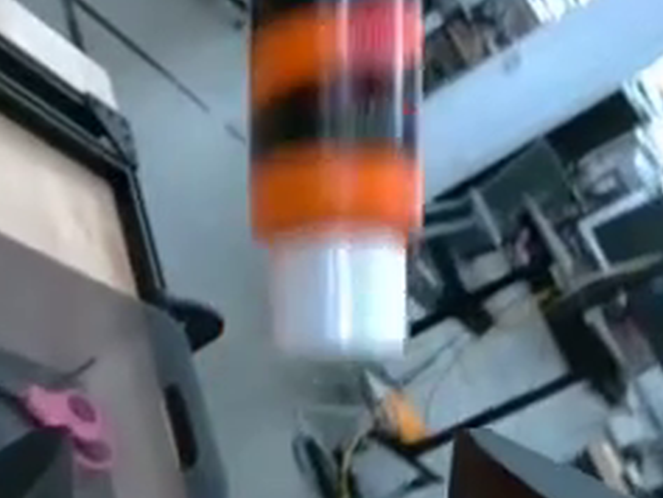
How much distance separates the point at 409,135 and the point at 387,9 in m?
0.024

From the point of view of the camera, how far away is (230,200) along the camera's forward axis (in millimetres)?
3815

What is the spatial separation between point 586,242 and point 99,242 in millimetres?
2972

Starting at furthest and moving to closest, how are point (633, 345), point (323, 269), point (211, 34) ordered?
1. point (211, 34)
2. point (633, 345)
3. point (323, 269)

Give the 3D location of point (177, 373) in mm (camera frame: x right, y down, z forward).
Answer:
(-102, 82, 588)

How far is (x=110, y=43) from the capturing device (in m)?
3.548

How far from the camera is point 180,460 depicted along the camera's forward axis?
574mm

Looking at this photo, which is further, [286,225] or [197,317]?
[197,317]

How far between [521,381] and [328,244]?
3.725 meters

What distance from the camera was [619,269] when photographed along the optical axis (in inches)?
130.15

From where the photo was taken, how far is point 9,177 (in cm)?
66.1

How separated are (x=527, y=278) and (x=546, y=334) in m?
0.237

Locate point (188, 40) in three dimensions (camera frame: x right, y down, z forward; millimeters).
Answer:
(-700, -1006, 4422)

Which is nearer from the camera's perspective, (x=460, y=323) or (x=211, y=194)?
(x=211, y=194)

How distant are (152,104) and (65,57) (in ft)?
9.218

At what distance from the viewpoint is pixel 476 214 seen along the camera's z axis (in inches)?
157.83

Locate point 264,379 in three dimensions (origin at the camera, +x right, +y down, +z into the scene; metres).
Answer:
(-0.244, 0.462, 3.217)

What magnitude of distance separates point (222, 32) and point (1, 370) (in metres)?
4.734

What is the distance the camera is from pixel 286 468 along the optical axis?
9.866ft

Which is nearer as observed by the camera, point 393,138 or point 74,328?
point 393,138

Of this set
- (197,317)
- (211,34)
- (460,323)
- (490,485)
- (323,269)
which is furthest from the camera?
(211,34)

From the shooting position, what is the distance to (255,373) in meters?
3.173

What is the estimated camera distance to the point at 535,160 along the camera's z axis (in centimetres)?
401.3
